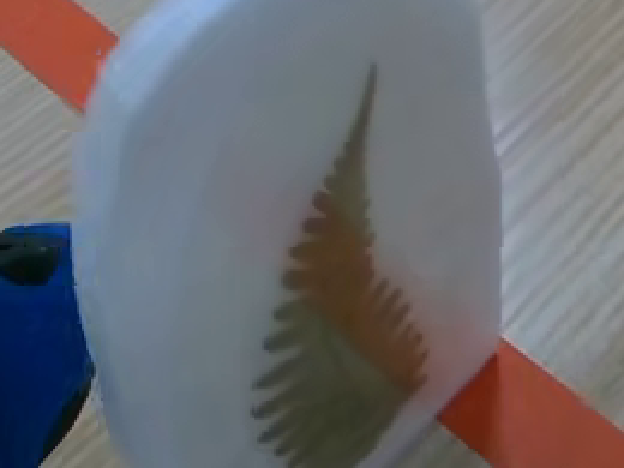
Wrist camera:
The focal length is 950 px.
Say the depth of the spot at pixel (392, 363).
approximately 13.8 cm
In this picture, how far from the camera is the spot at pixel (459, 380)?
approximately 16.3 cm
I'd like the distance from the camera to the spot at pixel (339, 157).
approximately 10.2 cm
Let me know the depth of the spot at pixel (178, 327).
approximately 9.6 cm
